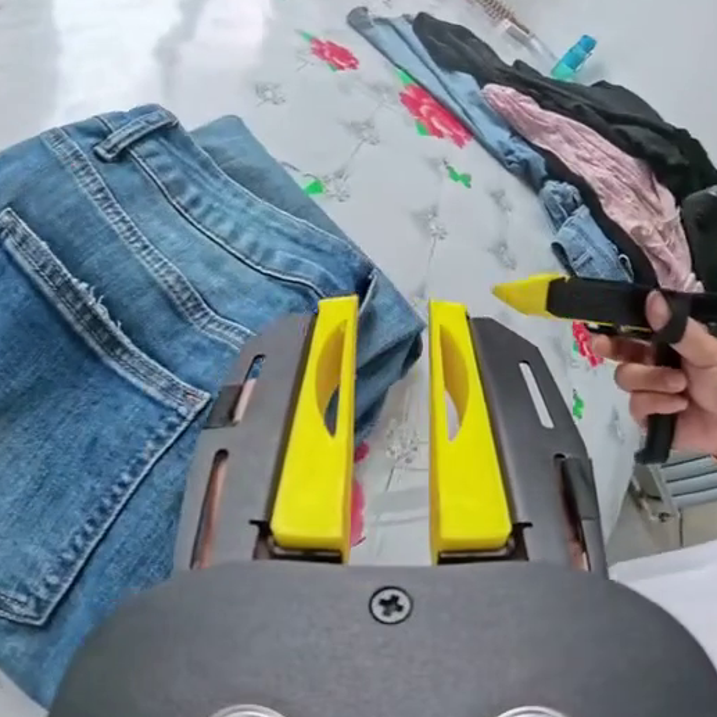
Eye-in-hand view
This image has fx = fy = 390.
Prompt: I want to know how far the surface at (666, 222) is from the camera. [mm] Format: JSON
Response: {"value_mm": 571}

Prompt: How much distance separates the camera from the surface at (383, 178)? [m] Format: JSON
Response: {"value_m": 0.388}

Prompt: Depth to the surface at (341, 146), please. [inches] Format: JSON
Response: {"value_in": 14.8}

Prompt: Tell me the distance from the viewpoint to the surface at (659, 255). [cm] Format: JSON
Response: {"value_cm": 57.0}

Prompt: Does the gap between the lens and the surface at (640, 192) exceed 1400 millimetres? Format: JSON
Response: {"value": false}

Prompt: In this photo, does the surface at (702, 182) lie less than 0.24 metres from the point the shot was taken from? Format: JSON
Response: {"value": false}

